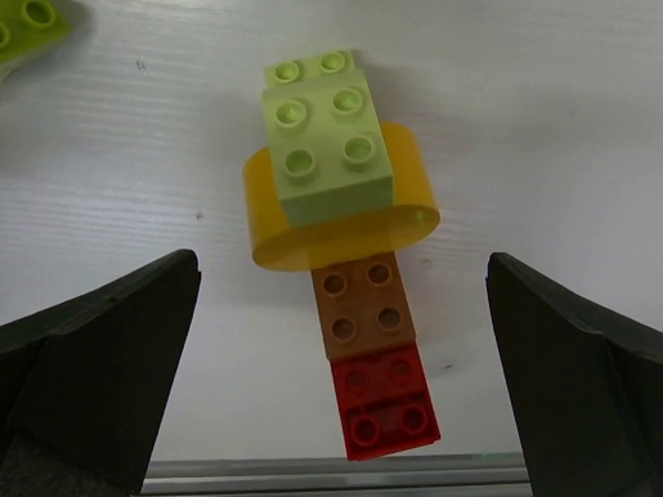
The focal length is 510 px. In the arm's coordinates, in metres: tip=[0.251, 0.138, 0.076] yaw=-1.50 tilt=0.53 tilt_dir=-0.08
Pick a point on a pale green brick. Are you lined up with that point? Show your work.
Pale green brick: pixel (325, 144)
Where the gripper would land: (338, 243)
Gap right in the picture ≈ -0.004 m
Gap up in the picture ≈ 0.035 m
Picture right, in the arm's axes = (cos(yaw), sin(yaw)) = (cos(-1.50), sin(-1.50)) = (0.071, -0.997)
Picture up, in the arm's axes = (-sin(yaw), cos(yaw)) = (0.997, 0.071)
Move = gap right × picture right + gap up × picture up = -0.004 × (0.071, -0.997) + 0.035 × (0.997, 0.071) = (0.035, 0.006) m
Goal = tip + move = (0.251, 0.138) + (0.035, 0.006) = (0.286, 0.144) m
Length of the move = √(0.035² + 0.006²) = 0.036 m
Lined up (within 0.02 m)? 0.036 ≥ 0.02, so no
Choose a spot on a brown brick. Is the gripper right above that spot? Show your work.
Brown brick: pixel (362, 305)
Where the gripper would land: (338, 243)
Gap right in the picture ≈ 0.008 m
Gap up in the picture ≈ -0.025 m
Picture right, in the arm's axes = (cos(yaw), sin(yaw)) = (cos(-1.50), sin(-1.50)) = (0.071, -0.997)
Picture up, in the arm's axes = (-sin(yaw), cos(yaw)) = (0.997, 0.071)
Move = gap right × picture right + gap up × picture up = 0.008 × (0.071, -0.997) + (-0.025) × (0.997, 0.071) = (-0.024, -0.010) m
Goal = tip + move = (0.251, 0.138) + (-0.024, -0.010) = (0.227, 0.128) m
Length of the move = √((-0.024)² + (-0.010)²) = 0.026 m
Lined up (within 0.02 m)? 0.026 ≥ 0.02, so no
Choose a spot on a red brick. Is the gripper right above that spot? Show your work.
Red brick: pixel (386, 402)
Where the gripper would land: (338, 243)
Gap right in the picture ≈ 0.015 m
Gap up in the picture ≈ -0.053 m
Picture right, in the arm's axes = (cos(yaw), sin(yaw)) = (cos(-1.50), sin(-1.50)) = (0.071, -0.997)
Picture up, in the arm's axes = (-sin(yaw), cos(yaw)) = (0.997, 0.071)
Move = gap right × picture right + gap up × picture up = 0.015 × (0.071, -0.997) + (-0.053) × (0.997, 0.071) = (-0.052, -0.019) m
Goal = tip + move = (0.251, 0.138) + (-0.052, -0.019) = (0.199, 0.119) m
Length of the move = √((-0.052)² + (-0.019)²) = 0.055 m
Lined up (within 0.02 m)? 0.055 ≥ 0.02, so no
